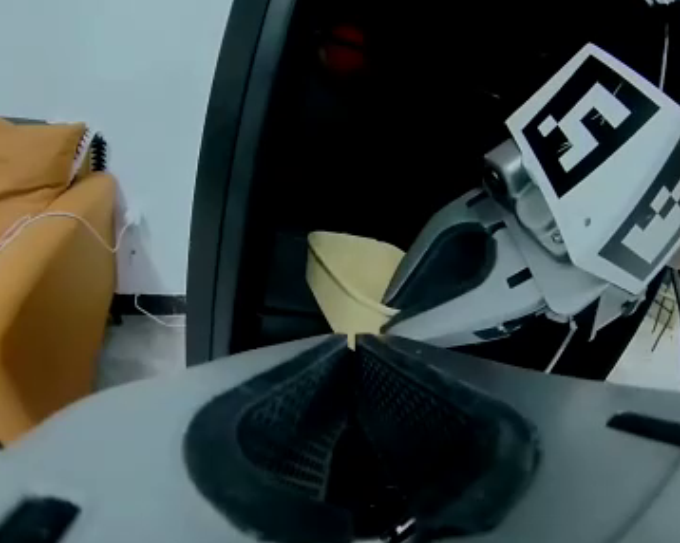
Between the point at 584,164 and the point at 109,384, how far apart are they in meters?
1.057

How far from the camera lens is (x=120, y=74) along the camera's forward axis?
1.746ft

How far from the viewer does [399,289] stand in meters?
0.192

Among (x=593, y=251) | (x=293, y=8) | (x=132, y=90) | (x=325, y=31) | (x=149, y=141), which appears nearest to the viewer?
(x=593, y=251)

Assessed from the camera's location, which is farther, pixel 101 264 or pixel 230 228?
pixel 101 264

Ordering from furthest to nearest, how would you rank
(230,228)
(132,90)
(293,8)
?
(132,90) > (230,228) > (293,8)

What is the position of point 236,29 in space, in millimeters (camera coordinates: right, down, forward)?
(-58, -125, 113)

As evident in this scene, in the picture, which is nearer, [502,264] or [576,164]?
[576,164]

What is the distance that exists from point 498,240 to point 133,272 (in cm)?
107.3

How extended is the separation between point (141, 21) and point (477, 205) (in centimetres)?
89.2

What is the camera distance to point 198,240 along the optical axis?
17.1 centimetres

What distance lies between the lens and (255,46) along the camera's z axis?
118mm

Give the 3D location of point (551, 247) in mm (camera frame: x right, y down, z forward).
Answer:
(102, -7, 120)

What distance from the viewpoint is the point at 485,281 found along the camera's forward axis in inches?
5.79

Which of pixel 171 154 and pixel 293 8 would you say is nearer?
pixel 293 8

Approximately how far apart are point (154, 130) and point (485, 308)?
2.898ft

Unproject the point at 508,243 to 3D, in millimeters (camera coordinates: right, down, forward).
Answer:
(92, -12, 144)

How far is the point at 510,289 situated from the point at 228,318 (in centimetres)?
17.7

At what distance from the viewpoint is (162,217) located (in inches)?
31.97

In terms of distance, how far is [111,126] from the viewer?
60.0 centimetres

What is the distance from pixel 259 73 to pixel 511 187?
0.149m

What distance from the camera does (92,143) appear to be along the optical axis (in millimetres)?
601

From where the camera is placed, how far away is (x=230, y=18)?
0.110 meters
